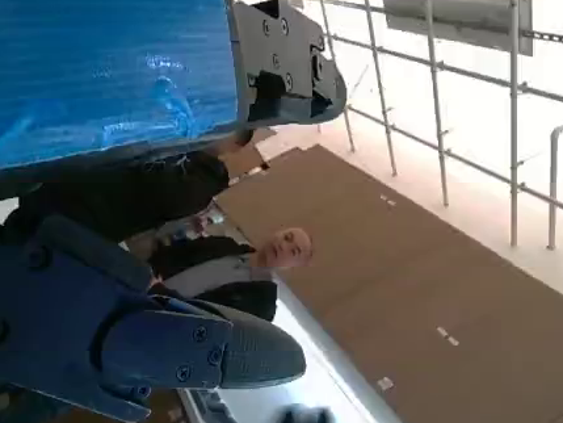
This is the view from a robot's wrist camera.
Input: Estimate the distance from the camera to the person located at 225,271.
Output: roughly 1.98 m
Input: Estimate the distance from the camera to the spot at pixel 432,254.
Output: roughly 2.54 m
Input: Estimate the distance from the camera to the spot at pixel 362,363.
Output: roughly 2.16 m
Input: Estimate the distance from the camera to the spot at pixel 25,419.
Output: roughly 1.83 m
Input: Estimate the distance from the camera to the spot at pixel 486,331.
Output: roughly 2.10 m
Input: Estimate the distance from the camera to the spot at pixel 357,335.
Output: roughly 2.28 m
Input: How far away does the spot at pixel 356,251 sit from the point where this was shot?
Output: roughly 2.71 m
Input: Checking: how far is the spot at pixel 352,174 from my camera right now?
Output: roughly 3.30 m
